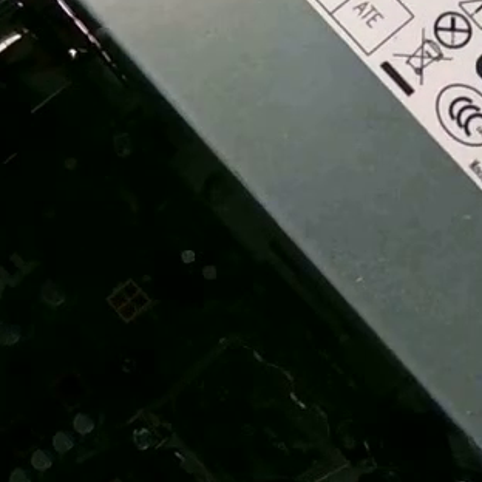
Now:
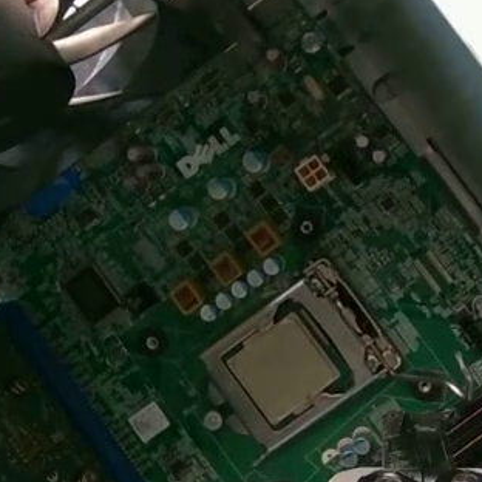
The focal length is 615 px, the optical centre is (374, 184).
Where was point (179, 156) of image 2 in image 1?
out of view
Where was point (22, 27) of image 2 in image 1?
out of view
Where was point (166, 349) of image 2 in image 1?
out of view
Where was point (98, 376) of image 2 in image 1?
out of view
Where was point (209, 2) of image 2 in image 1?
out of view
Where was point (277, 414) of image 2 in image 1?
out of view
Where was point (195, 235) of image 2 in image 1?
out of view
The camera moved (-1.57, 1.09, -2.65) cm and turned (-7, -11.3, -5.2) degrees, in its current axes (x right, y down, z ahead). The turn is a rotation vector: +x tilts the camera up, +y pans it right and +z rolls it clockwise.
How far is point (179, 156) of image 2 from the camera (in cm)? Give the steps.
Match in image 1: out of view, so can't triangulate
Depth by eye ≈ 23.7 cm
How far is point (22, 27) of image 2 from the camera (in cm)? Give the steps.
Match in image 1: out of view, so can't triangulate
Depth by eye ≈ 13.4 cm
